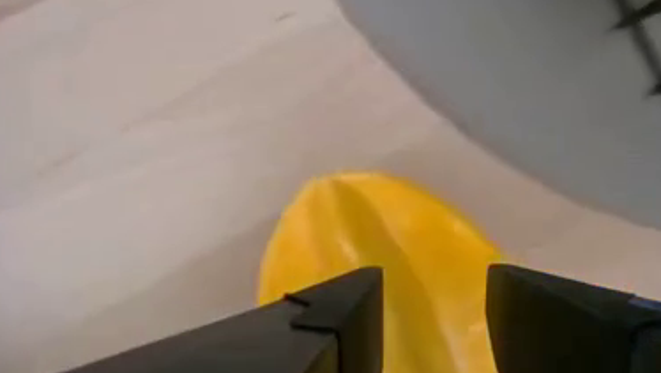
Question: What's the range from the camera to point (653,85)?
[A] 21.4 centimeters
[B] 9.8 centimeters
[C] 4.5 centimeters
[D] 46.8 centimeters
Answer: A

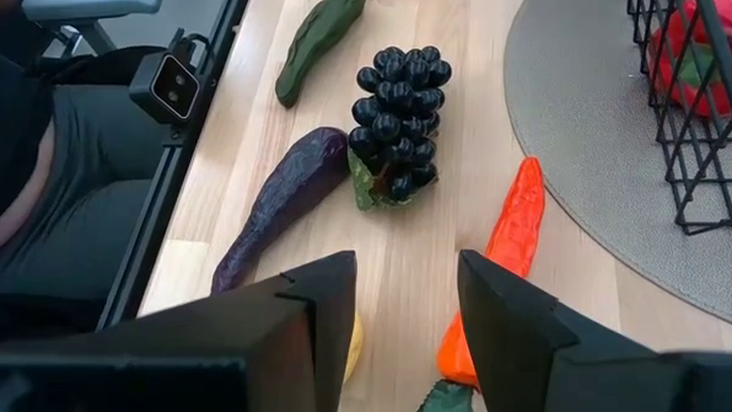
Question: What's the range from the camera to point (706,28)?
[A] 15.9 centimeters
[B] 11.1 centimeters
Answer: A

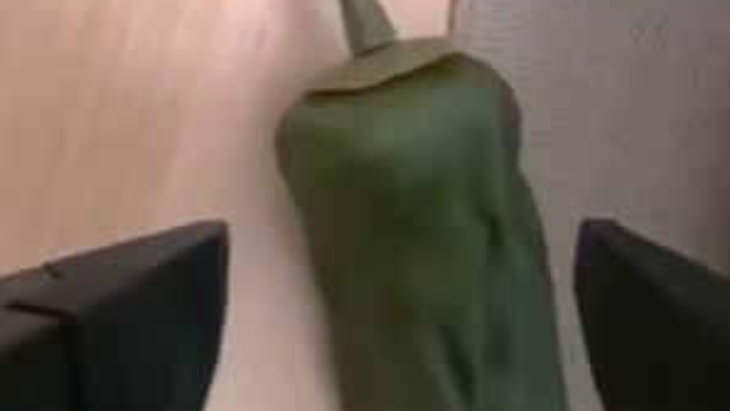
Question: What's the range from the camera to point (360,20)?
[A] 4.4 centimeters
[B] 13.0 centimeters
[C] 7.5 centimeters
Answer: B

